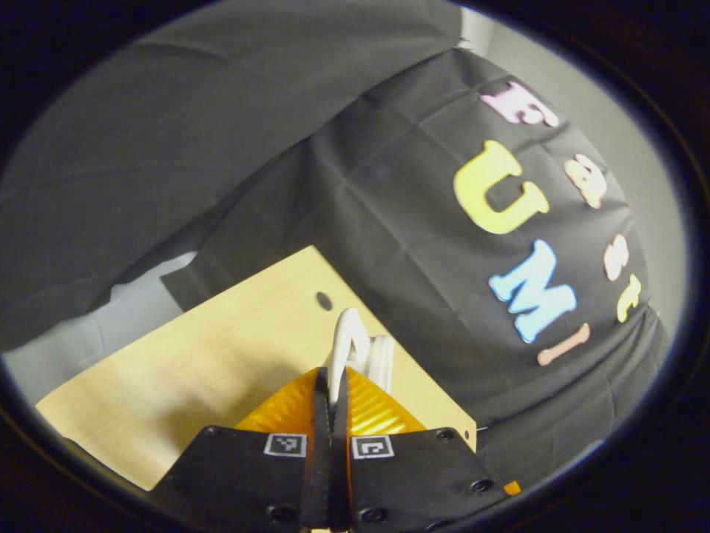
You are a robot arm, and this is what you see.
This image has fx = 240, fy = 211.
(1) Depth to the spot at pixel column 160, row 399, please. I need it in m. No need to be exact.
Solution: 0.20m.
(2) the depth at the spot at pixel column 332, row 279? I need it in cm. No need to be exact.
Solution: 86cm.
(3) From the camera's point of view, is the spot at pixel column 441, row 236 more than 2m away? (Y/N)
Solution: N.
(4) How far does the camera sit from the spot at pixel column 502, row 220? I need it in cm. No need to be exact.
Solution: 82cm.
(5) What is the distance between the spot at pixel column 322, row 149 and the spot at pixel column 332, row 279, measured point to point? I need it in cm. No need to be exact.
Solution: 68cm.
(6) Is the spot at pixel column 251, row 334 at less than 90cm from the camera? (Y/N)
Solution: Y.
